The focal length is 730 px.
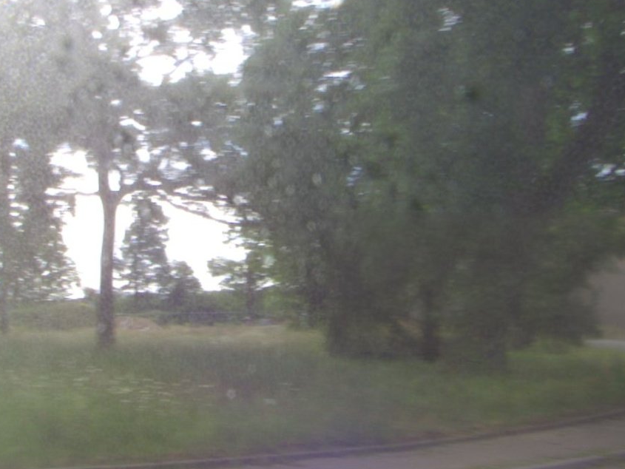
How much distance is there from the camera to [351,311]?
75.5ft

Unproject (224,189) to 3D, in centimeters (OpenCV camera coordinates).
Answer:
(-277, -136, 2276)

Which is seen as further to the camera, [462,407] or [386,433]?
[462,407]

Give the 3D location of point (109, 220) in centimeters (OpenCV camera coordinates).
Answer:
(-650, -45, 2280)

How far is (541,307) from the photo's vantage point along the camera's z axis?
15913 millimetres

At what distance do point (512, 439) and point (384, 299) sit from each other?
15757 millimetres

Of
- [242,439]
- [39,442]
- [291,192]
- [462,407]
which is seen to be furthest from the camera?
[291,192]

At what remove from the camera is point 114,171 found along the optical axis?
26.6 metres

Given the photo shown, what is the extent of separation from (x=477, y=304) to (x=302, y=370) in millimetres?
3750

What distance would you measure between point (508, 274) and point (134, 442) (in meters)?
9.63

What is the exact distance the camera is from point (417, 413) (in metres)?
9.95

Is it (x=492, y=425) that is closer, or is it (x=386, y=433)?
(x=386, y=433)

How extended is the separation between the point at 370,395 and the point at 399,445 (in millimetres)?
2338

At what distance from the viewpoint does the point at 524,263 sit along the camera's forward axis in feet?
50.1

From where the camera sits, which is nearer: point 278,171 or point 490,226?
point 490,226

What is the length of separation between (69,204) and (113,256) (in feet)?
13.4

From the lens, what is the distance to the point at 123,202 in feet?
75.6

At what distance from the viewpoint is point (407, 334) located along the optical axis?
2146 centimetres

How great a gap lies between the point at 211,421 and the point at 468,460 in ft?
9.37

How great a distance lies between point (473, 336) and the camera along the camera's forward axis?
1511 centimetres

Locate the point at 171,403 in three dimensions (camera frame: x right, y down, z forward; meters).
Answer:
(-1.94, 2.24, 9.72)

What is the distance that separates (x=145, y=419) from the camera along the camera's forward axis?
809 cm

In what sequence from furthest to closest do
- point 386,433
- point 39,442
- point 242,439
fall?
point 386,433 > point 242,439 > point 39,442
